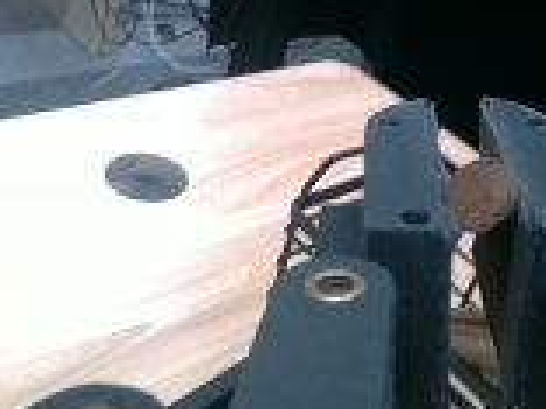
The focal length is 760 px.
In this photo, of the thin brown stick at (x=484, y=194) and the spot at pixel (x=383, y=330), the more distant one is the thin brown stick at (x=484, y=194).
Along the optical axis, the spot at pixel (x=29, y=127) is offset behind the spot at pixel (x=117, y=358) by 4.9 inches.
Measured point to point, the thin brown stick at (x=484, y=194) and the spot at pixel (x=295, y=309) are 1.1 inches apart.
The spot at pixel (x=29, y=127) lies at a distance from the spot at pixel (x=418, y=326) of about 17.6 inches.
Of the spot at pixel (x=442, y=249) and the spot at pixel (x=253, y=54), the camera is closer to the spot at pixel (x=442, y=249).
The spot at pixel (x=418, y=326) has a depth from the camera of 3.1 inches.
The spot at pixel (x=295, y=309) is at a depth of 2.7 inches.
